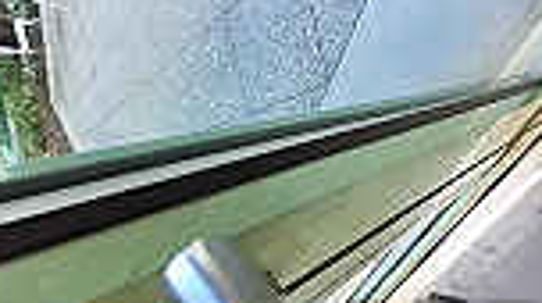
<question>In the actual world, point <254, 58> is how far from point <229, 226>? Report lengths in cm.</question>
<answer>135.7 centimeters</answer>
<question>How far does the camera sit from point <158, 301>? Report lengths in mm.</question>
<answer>181 millimeters</answer>
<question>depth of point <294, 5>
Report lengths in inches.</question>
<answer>49.8 inches</answer>
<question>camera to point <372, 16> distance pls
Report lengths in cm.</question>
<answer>107.7 centimeters</answer>
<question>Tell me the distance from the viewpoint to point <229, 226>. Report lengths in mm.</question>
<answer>190 millimeters</answer>
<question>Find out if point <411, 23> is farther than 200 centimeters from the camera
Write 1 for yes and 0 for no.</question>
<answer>0</answer>
